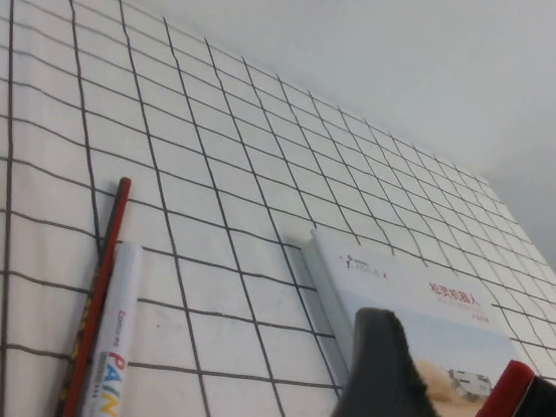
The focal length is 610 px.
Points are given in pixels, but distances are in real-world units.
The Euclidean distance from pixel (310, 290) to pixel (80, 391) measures 195 millimeters.
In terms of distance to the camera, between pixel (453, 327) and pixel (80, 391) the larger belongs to pixel (453, 327).
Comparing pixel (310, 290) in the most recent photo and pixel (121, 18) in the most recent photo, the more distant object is pixel (121, 18) in the most recent photo.
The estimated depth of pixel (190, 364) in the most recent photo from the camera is 300 millimeters.
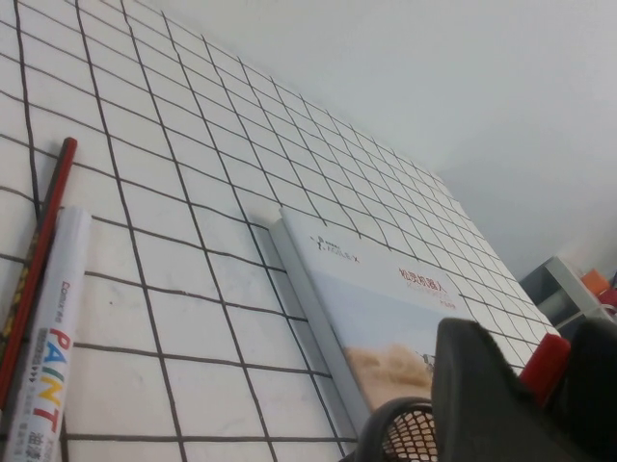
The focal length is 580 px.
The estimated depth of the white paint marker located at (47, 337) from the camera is 204 millimeters.
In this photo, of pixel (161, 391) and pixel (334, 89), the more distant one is pixel (334, 89).
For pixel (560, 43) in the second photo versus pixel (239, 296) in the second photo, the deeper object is pixel (560, 43) in the second photo.
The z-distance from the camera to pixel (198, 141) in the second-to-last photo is 469 millimeters.
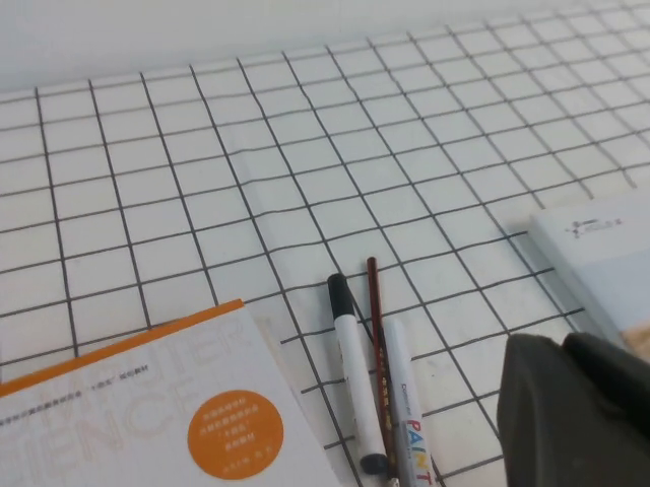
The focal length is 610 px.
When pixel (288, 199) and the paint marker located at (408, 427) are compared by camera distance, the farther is pixel (288, 199).
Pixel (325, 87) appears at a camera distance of 598 millimeters.
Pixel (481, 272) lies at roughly 467 millimeters from the camera.
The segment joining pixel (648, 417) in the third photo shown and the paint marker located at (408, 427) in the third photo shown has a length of 293 millimeters.
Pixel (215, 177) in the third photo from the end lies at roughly 446 millimeters from the camera.
